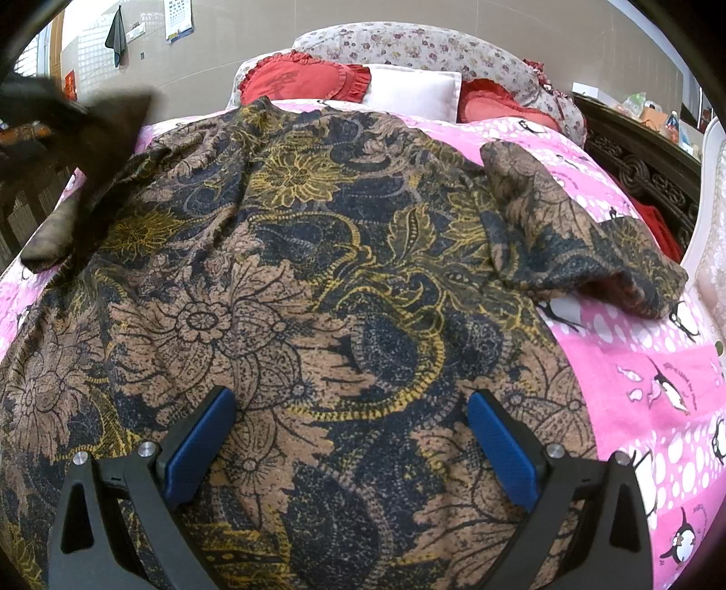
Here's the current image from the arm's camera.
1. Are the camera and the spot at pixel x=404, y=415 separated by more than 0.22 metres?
nope
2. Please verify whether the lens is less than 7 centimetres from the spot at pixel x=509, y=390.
nope
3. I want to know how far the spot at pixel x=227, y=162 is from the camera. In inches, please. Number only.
8.8
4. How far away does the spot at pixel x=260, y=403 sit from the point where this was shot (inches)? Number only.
4.2
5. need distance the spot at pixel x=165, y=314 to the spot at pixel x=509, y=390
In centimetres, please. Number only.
17.5
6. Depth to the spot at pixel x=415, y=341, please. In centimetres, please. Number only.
12.2
